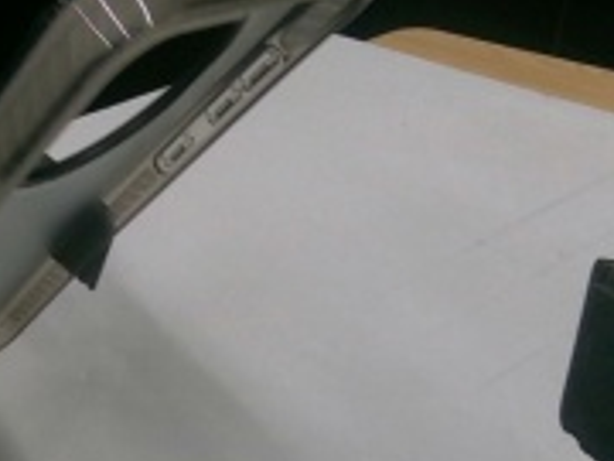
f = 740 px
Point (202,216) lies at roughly 375mm from the camera.
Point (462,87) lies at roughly 504mm from the camera.
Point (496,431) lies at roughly 255mm from the camera.
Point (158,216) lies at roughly 376mm from the camera.
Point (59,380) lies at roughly 272mm from the camera.
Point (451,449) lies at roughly 249mm from the camera.
